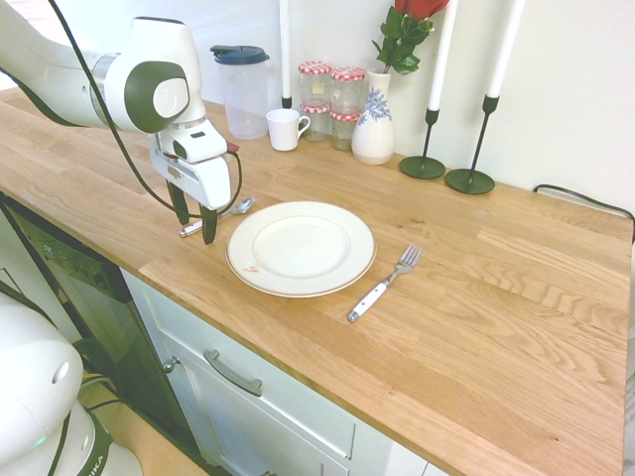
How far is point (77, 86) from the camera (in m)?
0.46
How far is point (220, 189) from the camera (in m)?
0.59
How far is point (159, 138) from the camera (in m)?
0.57
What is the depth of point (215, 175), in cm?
57.8
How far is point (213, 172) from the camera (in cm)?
57.5
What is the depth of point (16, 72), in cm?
43.1
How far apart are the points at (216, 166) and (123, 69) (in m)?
0.17
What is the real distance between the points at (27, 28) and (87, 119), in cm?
10.5
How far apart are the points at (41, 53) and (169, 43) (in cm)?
14.2
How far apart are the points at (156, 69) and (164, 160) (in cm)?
21.6
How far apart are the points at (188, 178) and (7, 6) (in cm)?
28.3
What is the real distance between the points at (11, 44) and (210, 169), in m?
0.25
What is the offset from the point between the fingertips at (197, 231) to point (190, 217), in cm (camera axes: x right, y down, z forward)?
-2.2, -2.7, 2.3
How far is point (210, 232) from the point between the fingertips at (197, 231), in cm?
5.7
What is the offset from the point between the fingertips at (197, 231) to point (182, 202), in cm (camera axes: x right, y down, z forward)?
-2.8, -5.3, -0.3
